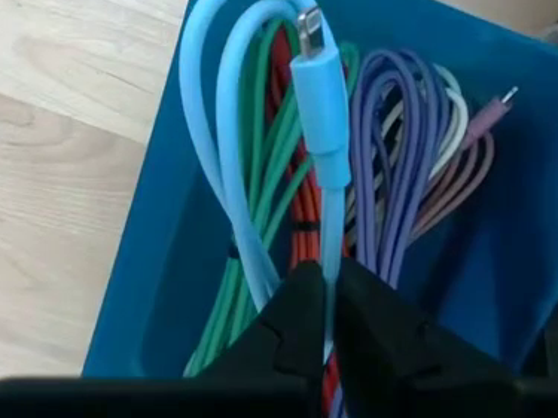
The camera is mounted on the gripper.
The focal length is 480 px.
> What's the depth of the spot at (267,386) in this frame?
35 mm
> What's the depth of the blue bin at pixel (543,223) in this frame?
161 mm
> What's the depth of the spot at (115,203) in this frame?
207 mm
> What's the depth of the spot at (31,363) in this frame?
225 mm
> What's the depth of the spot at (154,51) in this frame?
191 mm
